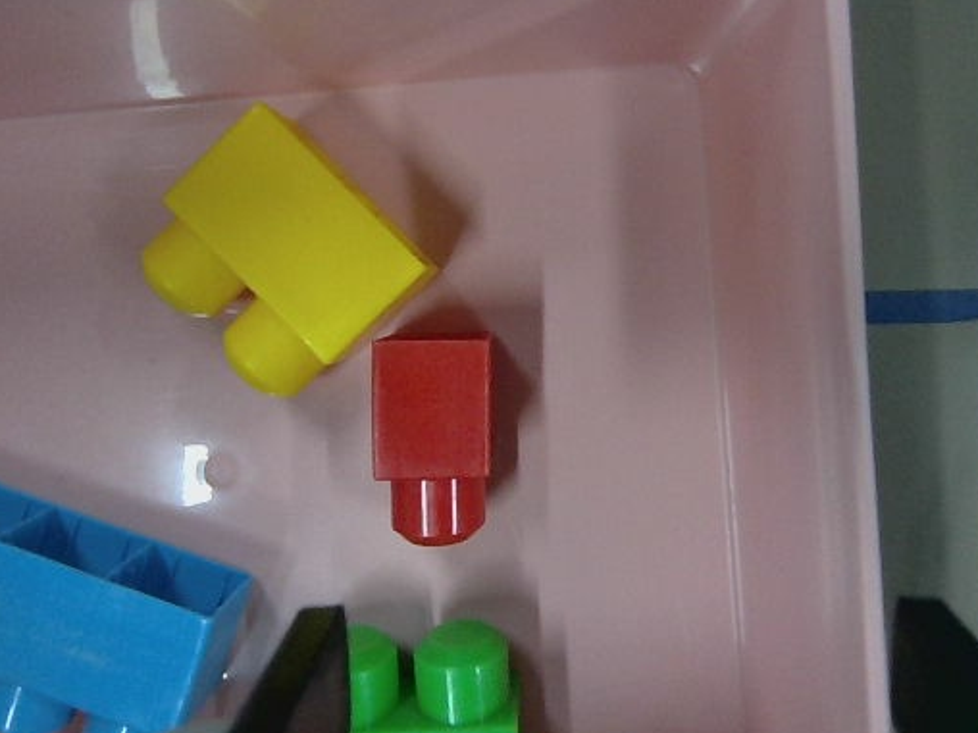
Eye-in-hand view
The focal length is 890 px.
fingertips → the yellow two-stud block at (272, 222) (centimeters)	14.1
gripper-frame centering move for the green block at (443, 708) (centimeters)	left by 4.1; down by 6.2
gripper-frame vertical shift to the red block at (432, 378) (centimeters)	up by 3.1
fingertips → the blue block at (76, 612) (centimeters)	16.3
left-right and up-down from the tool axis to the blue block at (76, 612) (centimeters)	left by 14.0; down by 3.3
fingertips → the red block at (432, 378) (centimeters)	9.6
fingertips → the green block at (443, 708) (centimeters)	10.9
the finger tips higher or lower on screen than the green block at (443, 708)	higher
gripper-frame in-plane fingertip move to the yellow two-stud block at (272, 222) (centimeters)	left by 8.6; up by 7.2
